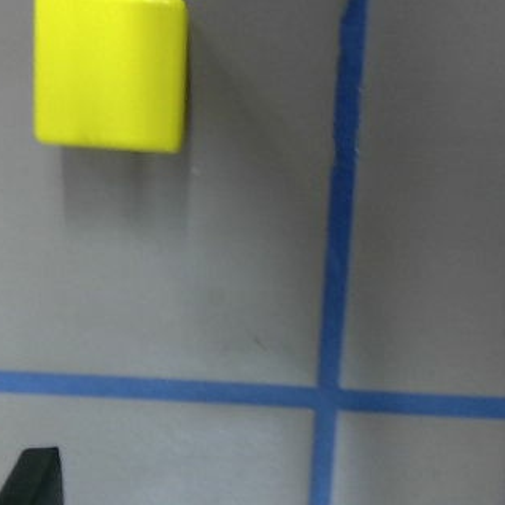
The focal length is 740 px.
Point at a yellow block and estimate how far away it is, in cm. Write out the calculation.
Location: (108, 48)
Edge pixels: (35, 66), (184, 73)
Apparent span = sqrt((184 - 35)^2 + (73 - 66)^2) = 149 px
Real span ≈ 5.2 cm
Depth = focal length * real span / apparent span = 740 * 5.2 / 149 = 25.8 cm
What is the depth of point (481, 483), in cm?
31.9
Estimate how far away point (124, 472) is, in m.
0.32
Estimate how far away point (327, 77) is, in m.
0.29
